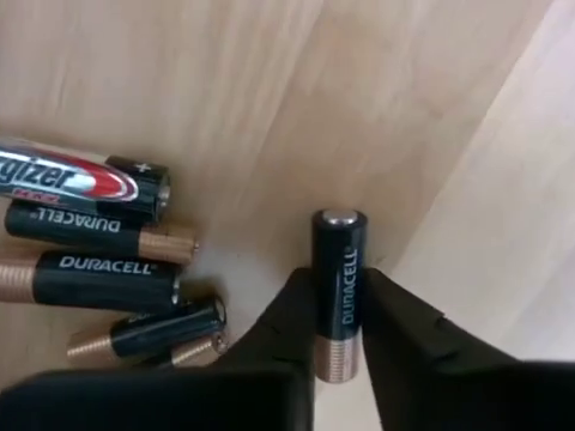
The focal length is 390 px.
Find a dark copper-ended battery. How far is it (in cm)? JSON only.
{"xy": [155, 241], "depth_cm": 9.1}
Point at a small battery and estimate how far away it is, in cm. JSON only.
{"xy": [11, 273], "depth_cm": 8.9}
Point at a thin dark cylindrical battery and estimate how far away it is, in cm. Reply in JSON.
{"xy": [338, 225], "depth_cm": 8.7}
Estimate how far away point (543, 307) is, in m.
0.112
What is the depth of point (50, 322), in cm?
10.5
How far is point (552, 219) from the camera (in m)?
0.102
